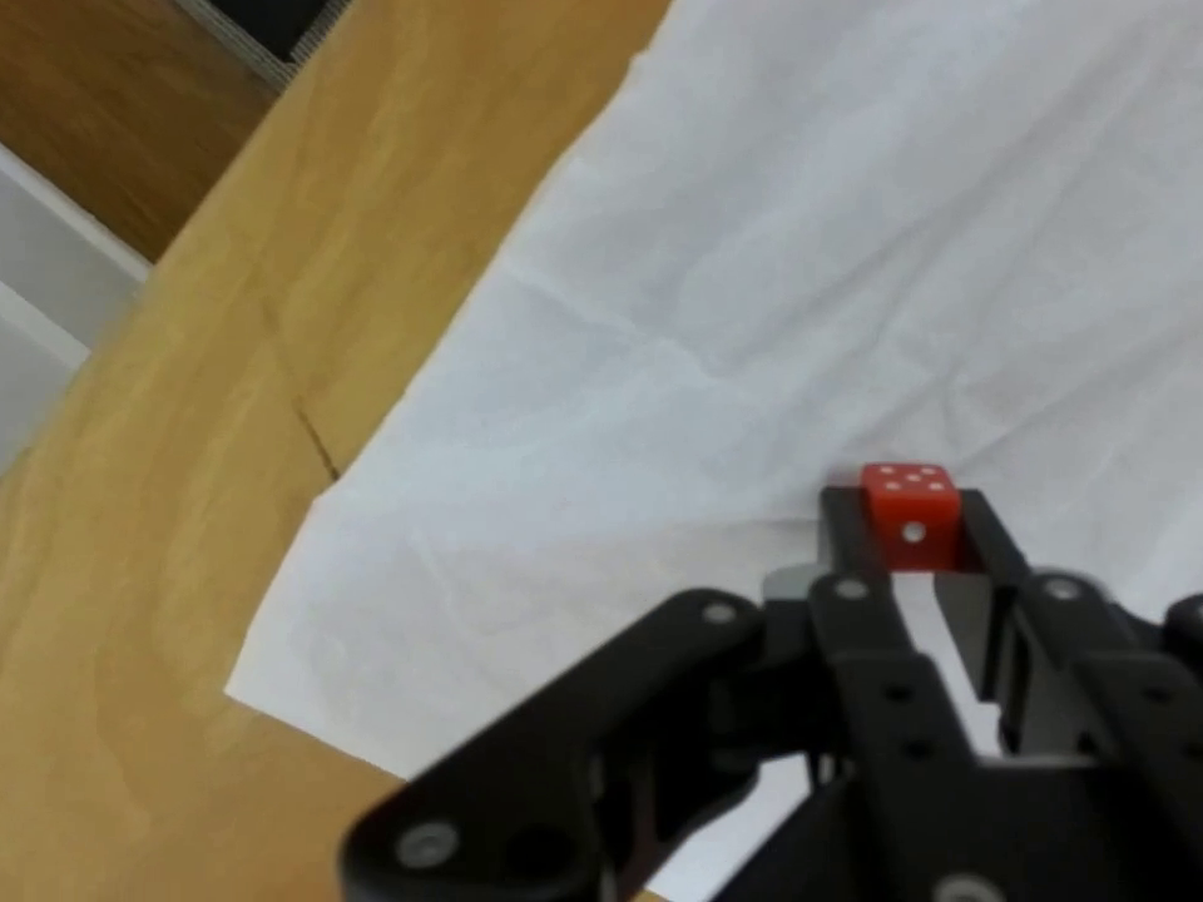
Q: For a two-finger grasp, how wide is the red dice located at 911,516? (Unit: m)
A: The real width of the red dice located at 911,516 is roughly 0.015 m.
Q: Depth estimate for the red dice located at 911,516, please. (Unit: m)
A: The red dice located at 911,516 has a depth from the camera of 0.156 m.
